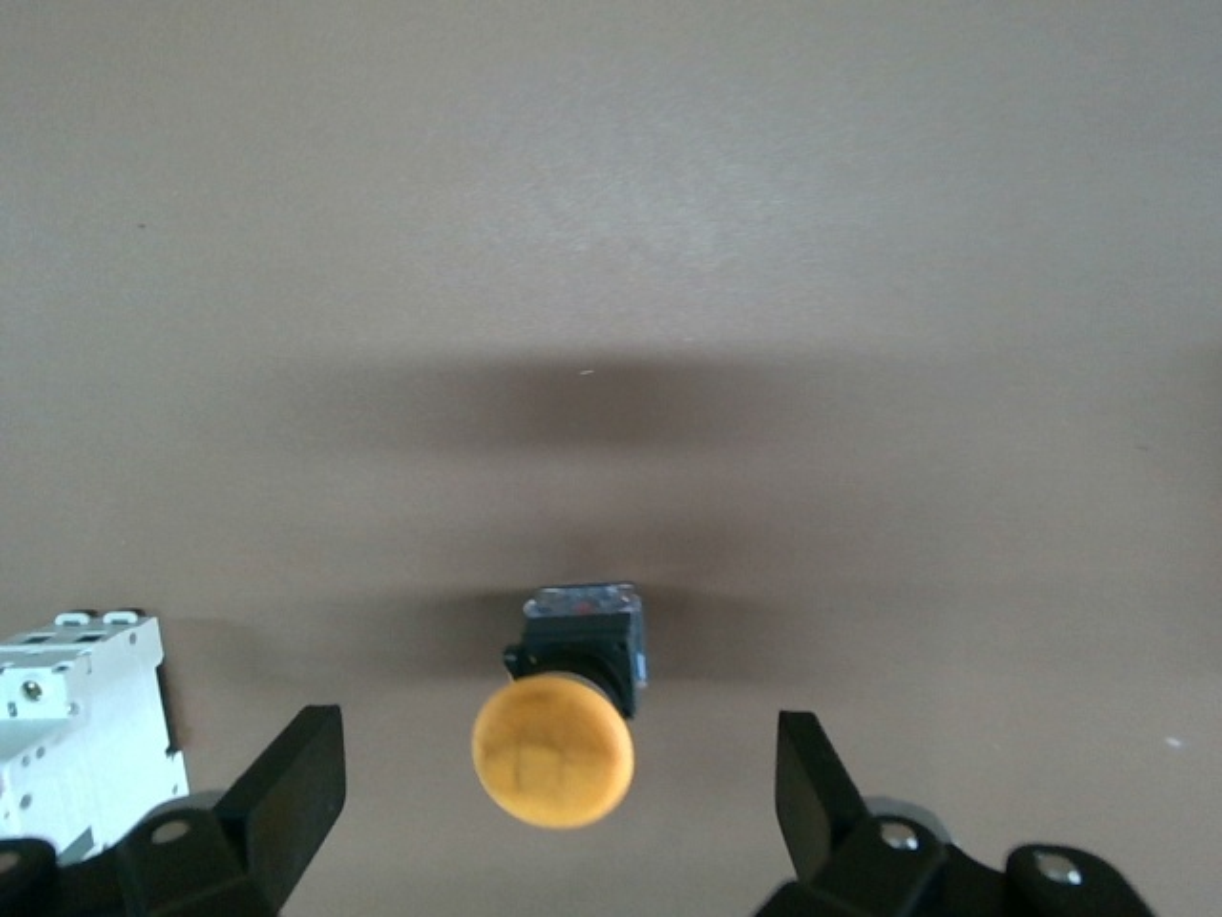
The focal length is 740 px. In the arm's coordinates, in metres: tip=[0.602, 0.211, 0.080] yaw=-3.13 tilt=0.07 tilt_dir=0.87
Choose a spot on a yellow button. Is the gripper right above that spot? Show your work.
Yellow button: at (548, 740)
Going straight down, the gripper lands at: (570, 713)
Gap right in the image ≈ -0.005 m
Gap up in the image ≈ -0.007 m
Image right, in the arm's axes = (cos(yaw), sin(yaw)) = (cos(-3.13), sin(-3.13)) = (-1.000, -0.012)
Image up, in the arm's axes = (-sin(yaw), cos(yaw)) = (0.012, -1.000)
Move = gap right × image right + gap up × image up = -0.005 × (-1.000, -0.012) + (-0.007) × (0.012, -1.000) = (0.005, 0.007) m
Goal = tip + move = (0.602, 0.211) + (0.005, 0.007) = (0.607, 0.218) m
Length of the move = √(0.005² + 0.007²) = 0.009 m
Lined up (within 0.02 m)? 0.009 < 0.02, so yes
